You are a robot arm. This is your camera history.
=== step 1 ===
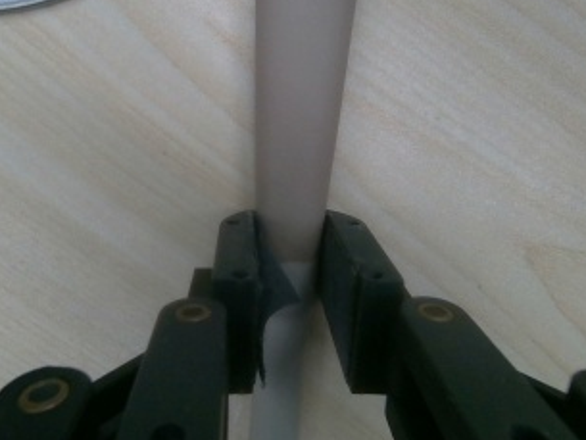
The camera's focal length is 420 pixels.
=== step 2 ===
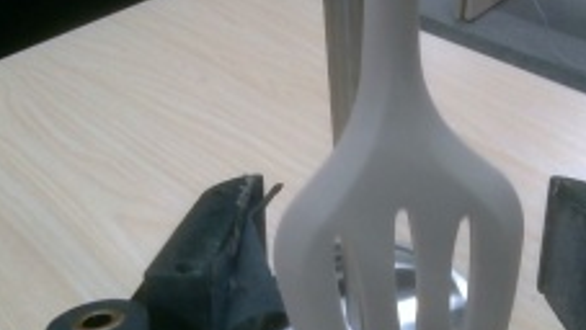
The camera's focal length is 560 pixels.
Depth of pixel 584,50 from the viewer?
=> 1940 mm.
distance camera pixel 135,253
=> 384 mm.
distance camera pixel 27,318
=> 354 mm.
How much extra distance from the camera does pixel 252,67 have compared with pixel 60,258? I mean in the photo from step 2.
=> 160 mm.
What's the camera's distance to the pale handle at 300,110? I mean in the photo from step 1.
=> 84 mm.
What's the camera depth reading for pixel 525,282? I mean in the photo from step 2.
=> 343 mm.
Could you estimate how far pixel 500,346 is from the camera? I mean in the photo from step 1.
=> 128 mm.
